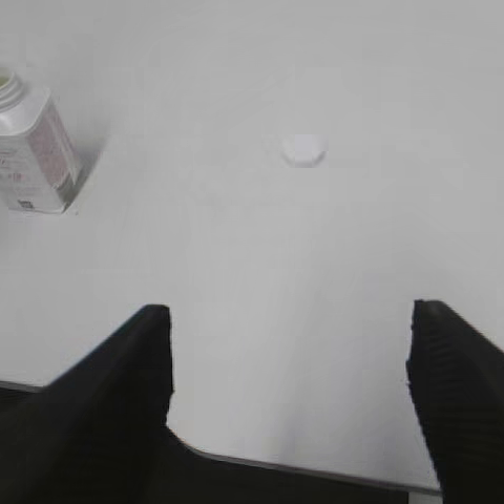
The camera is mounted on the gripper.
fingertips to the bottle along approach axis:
28.3 cm.
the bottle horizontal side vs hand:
Left.
